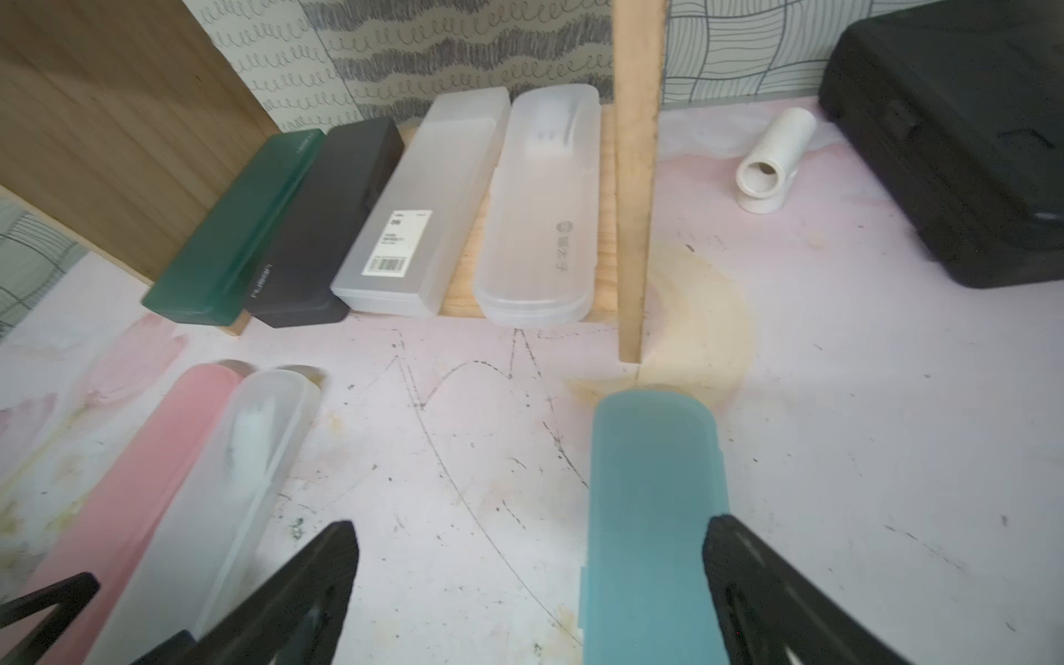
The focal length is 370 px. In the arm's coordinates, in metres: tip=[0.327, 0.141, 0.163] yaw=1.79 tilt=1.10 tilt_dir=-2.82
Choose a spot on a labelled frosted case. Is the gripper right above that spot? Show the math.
Labelled frosted case: at (533, 280)
Where the gripper would land: (581, 580)
Error right in the image ≈ -0.010 m
Error up in the image ≈ 0.134 m
Image right, in the arm's axes = (cos(yaw), sin(yaw)) = (cos(1.79), sin(1.79)) = (-0.217, 0.976)
Image up, in the arm's axes = (-sin(yaw), cos(yaw)) = (-0.976, -0.217)
Move = error right × image right + error up × image up = -0.010 × (-0.217, 0.976) + 0.134 × (-0.976, -0.217) = (-0.129, -0.039) m
New position = tip + move = (0.327, 0.141) + (-0.129, -0.039) = (0.198, 0.102) m
Distance to move = √((-0.129)² + (-0.039)²) = 0.135 m
Lined up (within 0.02 m)? 0.135 ≥ 0.02, so no
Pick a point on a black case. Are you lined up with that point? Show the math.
Black case: at (944, 81)
Where the gripper would land: (581, 580)
Error right in the image ≈ 0.278 m
Error up in the image ≈ 0.266 m
Image right, in the arm's axes = (cos(yaw), sin(yaw)) = (cos(1.79), sin(1.79)) = (-0.217, 0.976)
Image up, in the arm's axes = (-sin(yaw), cos(yaw)) = (-0.976, -0.217)
Move = error right × image right + error up × image up = 0.278 × (-0.217, 0.976) + 0.266 × (-0.976, -0.217) = (-0.320, 0.214) m
New position = tip + move = (0.327, 0.141) + (-0.320, 0.214) = (0.007, 0.355) m
Distance to move = √((-0.320)² + 0.214²) = 0.385 m
Lined up (within 0.02 m)? 0.385 ≥ 0.02, so no
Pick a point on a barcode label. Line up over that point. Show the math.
Barcode label: at (400, 236)
Where the gripper would land: (581, 580)
Error right in the image ≈ -0.100 m
Error up in the image ≈ 0.179 m
Image right, in the arm's axes = (cos(yaw), sin(yaw)) = (cos(1.79), sin(1.79)) = (-0.217, 0.976)
Image up, in the arm's axes = (-sin(yaw), cos(yaw)) = (-0.976, -0.217)
Move = error right × image right + error up × image up = -0.100 × (-0.217, 0.976) + 0.179 × (-0.976, -0.217) = (-0.153, -0.136) m
New position = tip + move = (0.327, 0.141) + (-0.153, -0.136) = (0.174, 0.005) m
Distance to move = √((-0.153)² + (-0.136)²) = 0.205 m
Already lined up (within 0.02 m)? 0.205 ≥ 0.02, so no
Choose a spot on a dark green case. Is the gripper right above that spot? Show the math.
Dark green case: at (201, 289)
Where the gripper would land: (581, 580)
Error right in the image ≈ -0.261 m
Error up in the image ≈ 0.166 m
Image right, in the arm's axes = (cos(yaw), sin(yaw)) = (cos(1.79), sin(1.79)) = (-0.217, 0.976)
Image up, in the arm's axes = (-sin(yaw), cos(yaw)) = (-0.976, -0.217)
Move = error right × image right + error up × image up = -0.261 × (-0.217, 0.976) + 0.166 × (-0.976, -0.217) = (-0.105, -0.291) m
New position = tip + move = (0.327, 0.141) + (-0.105, -0.291) = (0.222, -0.150) m
Distance to move = √((-0.105)² + (-0.291)²) = 0.309 m
Lined up (within 0.02 m)? 0.309 ≥ 0.02, so no
